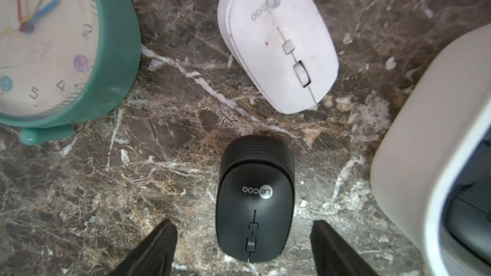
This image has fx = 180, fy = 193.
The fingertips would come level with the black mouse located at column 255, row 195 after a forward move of 0.03 m.
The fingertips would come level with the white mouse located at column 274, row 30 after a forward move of 0.06 m.
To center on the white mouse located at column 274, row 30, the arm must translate right.
